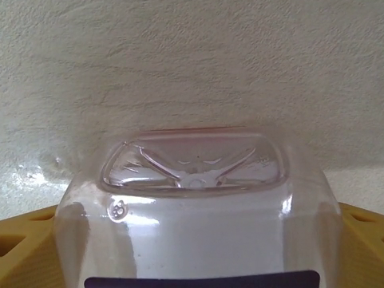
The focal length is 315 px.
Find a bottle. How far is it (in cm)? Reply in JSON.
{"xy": [196, 233], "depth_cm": 7.2}
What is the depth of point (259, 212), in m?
0.072
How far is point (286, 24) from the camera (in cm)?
9.2
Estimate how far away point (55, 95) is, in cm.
9.8
